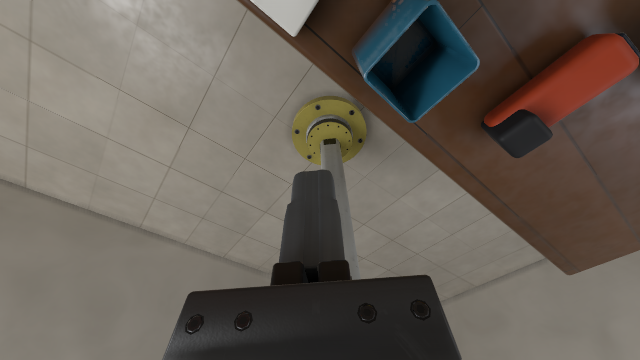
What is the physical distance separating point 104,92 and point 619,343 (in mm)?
3178

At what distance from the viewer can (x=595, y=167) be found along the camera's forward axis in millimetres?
431

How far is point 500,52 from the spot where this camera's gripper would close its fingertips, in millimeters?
334

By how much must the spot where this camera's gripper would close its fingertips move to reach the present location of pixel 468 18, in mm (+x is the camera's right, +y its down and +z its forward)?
(177, -190, 153)

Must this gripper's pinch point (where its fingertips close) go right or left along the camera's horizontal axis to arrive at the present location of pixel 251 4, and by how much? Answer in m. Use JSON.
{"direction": "left", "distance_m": 0.074}

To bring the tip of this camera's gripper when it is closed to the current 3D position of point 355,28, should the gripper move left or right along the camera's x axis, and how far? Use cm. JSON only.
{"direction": "right", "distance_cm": 4.5}

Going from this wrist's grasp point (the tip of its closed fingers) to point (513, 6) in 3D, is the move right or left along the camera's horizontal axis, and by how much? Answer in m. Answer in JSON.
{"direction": "right", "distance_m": 0.224}

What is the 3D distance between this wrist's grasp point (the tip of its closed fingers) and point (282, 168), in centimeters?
123.3

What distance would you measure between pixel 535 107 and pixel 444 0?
17.7 centimetres

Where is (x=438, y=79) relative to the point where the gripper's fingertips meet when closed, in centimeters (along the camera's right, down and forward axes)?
(13.0, -10.9, 12.9)

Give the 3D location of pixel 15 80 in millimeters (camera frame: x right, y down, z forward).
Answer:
(-1282, -419, 1019)

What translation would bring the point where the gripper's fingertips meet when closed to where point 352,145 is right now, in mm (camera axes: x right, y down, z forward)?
(165, -173, 1073)

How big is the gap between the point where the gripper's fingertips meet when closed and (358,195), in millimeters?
1383

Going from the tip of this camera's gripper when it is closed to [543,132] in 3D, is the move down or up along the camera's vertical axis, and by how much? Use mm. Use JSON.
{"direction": "up", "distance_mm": 59}

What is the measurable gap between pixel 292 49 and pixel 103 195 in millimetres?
1419

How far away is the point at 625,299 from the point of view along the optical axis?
157.4cm

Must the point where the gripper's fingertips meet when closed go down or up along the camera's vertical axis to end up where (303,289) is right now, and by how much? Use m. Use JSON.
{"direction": "down", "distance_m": 0.029}

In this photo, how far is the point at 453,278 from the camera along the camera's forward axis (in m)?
2.176

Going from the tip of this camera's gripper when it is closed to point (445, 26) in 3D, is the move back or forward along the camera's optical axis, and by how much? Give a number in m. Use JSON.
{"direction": "forward", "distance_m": 0.086}

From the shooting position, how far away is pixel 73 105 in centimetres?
109.3
